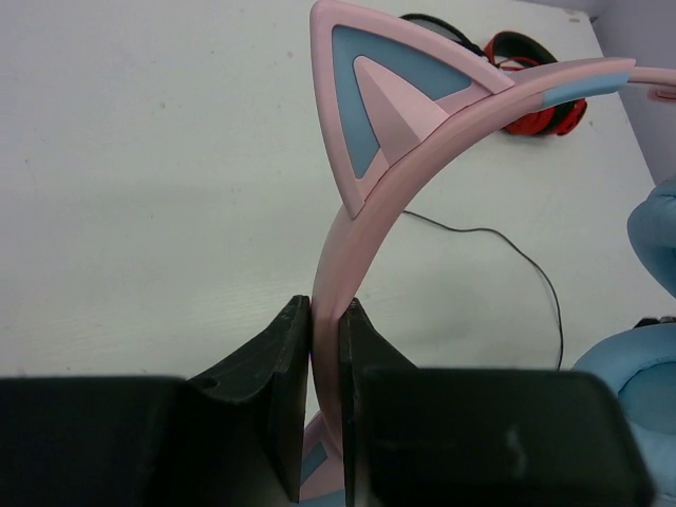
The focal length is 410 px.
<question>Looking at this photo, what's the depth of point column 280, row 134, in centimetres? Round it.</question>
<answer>49cm from the camera.</answer>
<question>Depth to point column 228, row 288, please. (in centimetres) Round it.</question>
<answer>Roughly 42cm.</answer>
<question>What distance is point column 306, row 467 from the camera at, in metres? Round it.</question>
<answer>Estimated at 0.14m.</answer>
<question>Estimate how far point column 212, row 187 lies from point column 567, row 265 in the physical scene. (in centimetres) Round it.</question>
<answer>Estimated: 50cm.</answer>
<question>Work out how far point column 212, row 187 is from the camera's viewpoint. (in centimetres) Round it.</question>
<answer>The depth is 45cm.</answer>
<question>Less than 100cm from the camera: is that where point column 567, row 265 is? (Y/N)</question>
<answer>Y</answer>
